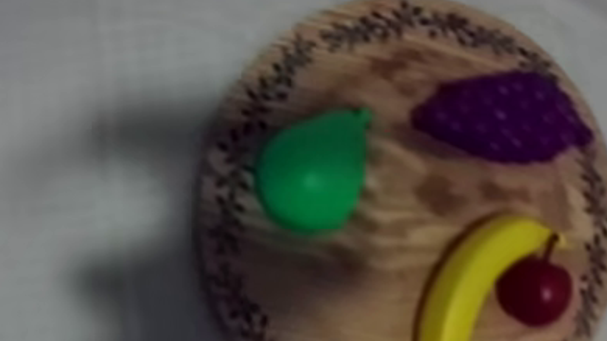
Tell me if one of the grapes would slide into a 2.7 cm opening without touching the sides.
No.
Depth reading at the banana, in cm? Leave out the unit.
36.5
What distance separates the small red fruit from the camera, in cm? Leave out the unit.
37.4
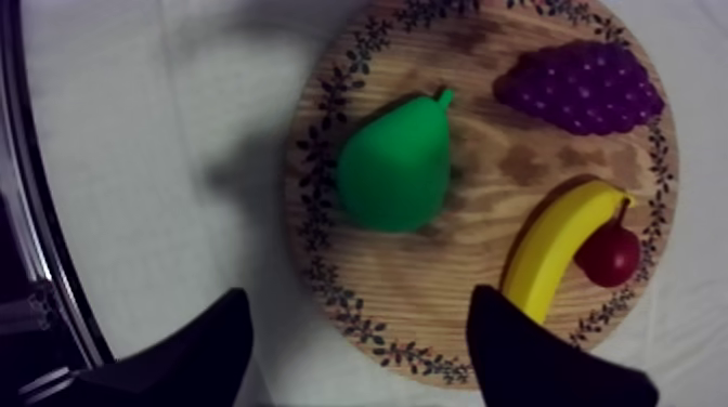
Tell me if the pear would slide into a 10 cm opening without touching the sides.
Yes.
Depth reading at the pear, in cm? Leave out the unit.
21.5
